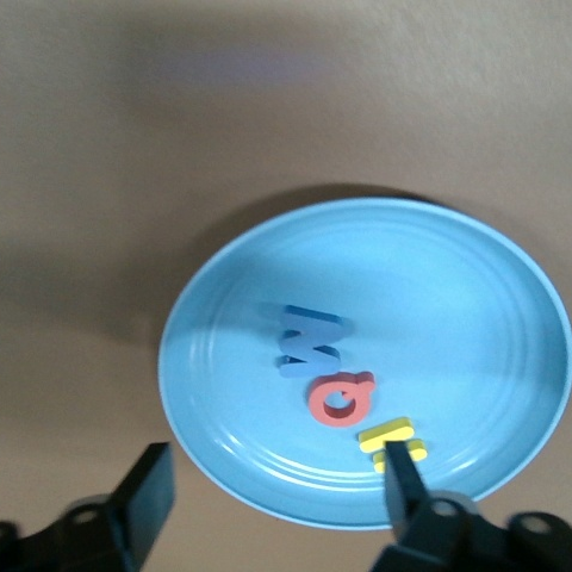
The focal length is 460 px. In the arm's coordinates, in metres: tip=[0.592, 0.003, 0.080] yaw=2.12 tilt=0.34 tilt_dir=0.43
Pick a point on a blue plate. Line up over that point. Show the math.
Blue plate: at (455, 321)
Spot straight below the gripper: (291, 342)
Error right in the picture ≈ 0.081 m
Error up in the picture ≈ 0.011 m
Picture right, in the arm's axes = (cos(yaw), sin(yaw)) = (cos(2.12), sin(2.12)) = (-0.522, 0.853)
Picture up, in the arm's axes = (-sin(yaw), cos(yaw)) = (-0.853, -0.522)
Move = error right * picture right + error up * picture up = 0.081 * (-0.522, 0.853) + 0.011 * (-0.853, -0.522) = (-0.052, 0.063) m
New position = tip + move = (0.592, 0.003) + (-0.052, 0.063) = (0.540, 0.066) m
Distance to move = sqrt((-0.052)^2 + 0.063^2) = 0.082 m
Lined up already (within 0.02 m)? 0.082 >= 0.02, so no
